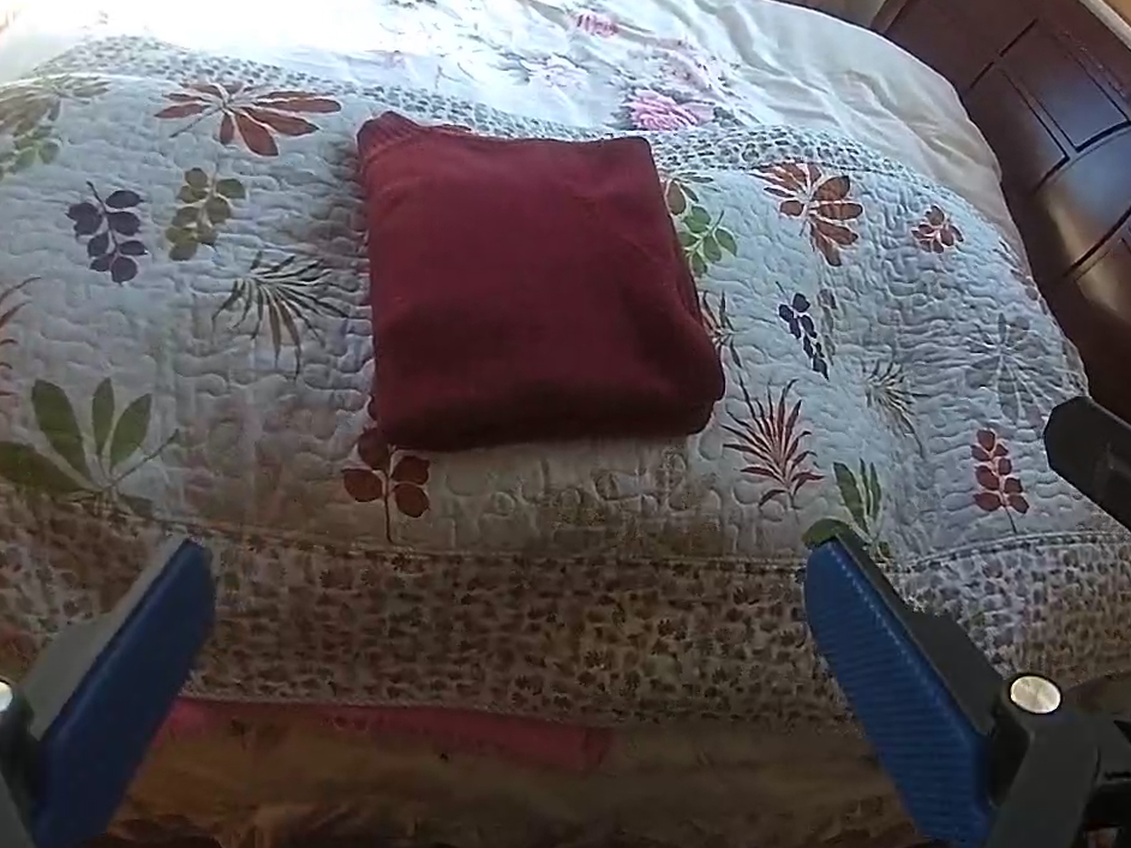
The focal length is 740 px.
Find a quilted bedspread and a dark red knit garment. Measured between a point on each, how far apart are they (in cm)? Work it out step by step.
Quilted bedspread: pixel (112, 350), depth ≈ 47.5 cm
Dark red knit garment: pixel (532, 290), depth ≈ 50.2 cm
Difference across the image ≈ 30.3 cm
Depth difference = 50.2 - 47.5 = 2.7 cm
Distance = sqrt(difference across the image^2 + depth difference^2) = sqrt(30.3^2 + 2.7^2) = 30.4 cm
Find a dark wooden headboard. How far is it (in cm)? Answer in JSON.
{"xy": [1079, 186], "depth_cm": 105.9}
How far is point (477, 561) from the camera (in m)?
0.484
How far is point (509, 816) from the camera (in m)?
0.606
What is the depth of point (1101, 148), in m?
1.024
